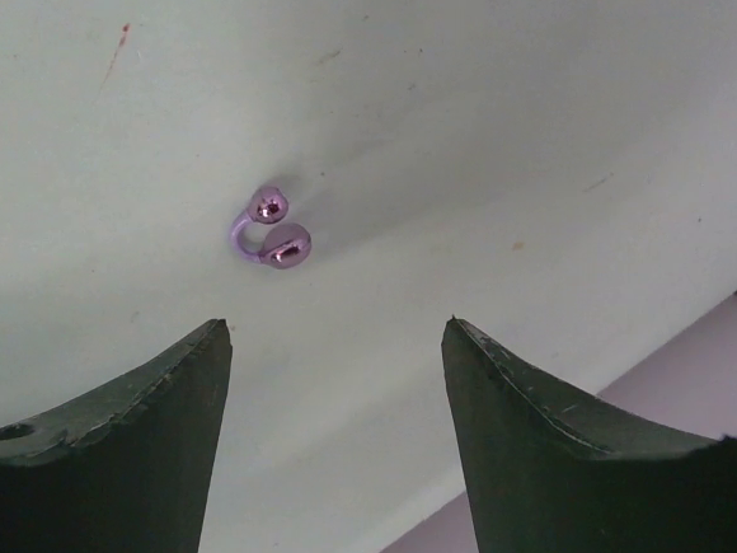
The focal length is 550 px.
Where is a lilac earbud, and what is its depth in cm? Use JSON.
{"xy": [282, 253], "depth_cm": 19.2}
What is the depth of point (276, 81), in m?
0.170
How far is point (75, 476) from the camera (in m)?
0.061
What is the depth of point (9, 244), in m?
0.153
